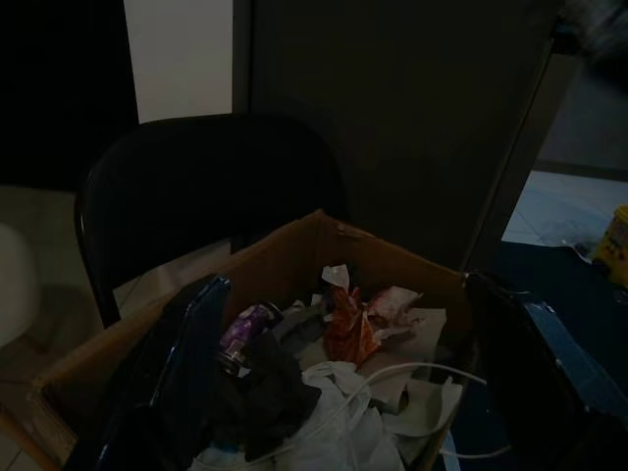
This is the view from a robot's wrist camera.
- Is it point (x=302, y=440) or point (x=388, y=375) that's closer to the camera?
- Point (x=302, y=440).
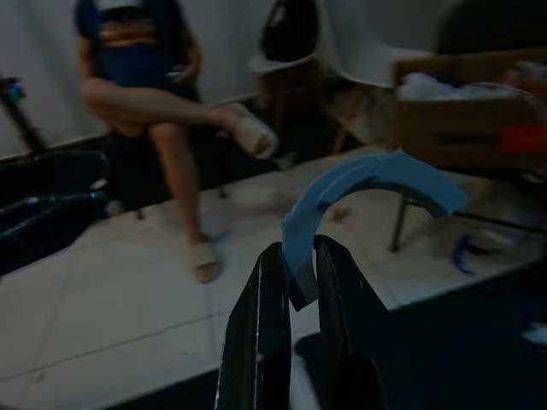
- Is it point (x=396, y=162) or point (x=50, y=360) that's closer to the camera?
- Point (x=396, y=162).
